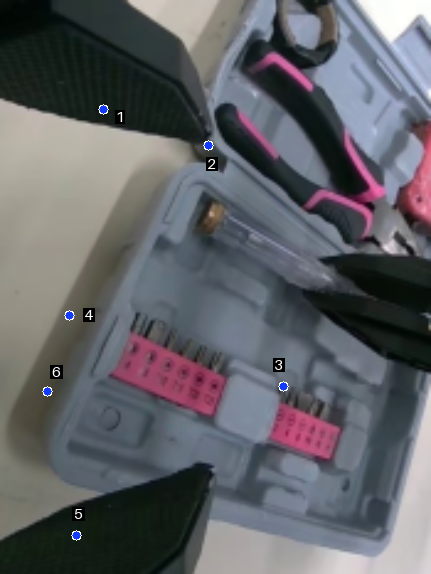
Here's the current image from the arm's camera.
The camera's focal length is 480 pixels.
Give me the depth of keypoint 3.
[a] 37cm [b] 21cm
[b] 21cm
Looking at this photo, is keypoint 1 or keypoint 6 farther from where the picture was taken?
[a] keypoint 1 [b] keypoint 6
[b] keypoint 6
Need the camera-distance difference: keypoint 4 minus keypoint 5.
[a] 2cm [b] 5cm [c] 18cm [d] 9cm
[d] 9cm
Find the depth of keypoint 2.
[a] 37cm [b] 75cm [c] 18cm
[c] 18cm
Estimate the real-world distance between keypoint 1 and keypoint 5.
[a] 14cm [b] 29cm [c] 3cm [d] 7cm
[d] 7cm
